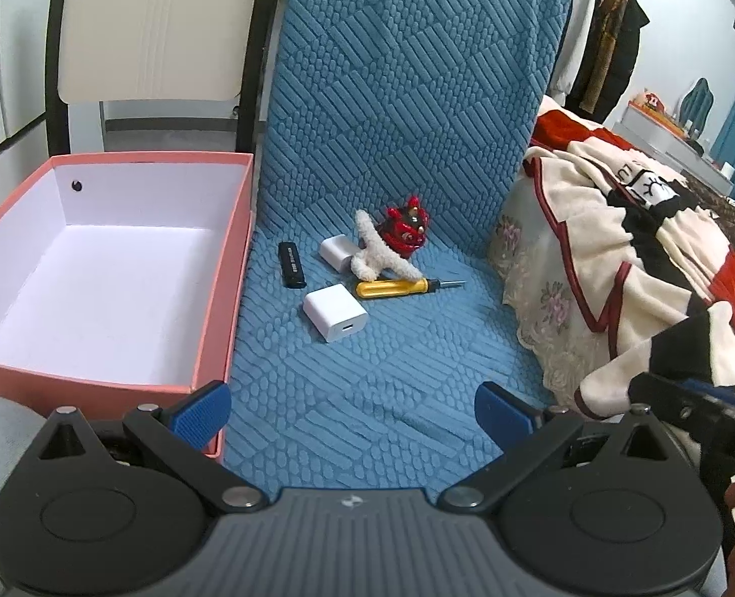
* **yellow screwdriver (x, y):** column 395, row 287
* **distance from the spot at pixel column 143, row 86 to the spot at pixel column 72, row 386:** 40.2 centimeters.
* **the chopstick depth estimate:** Not in frame.
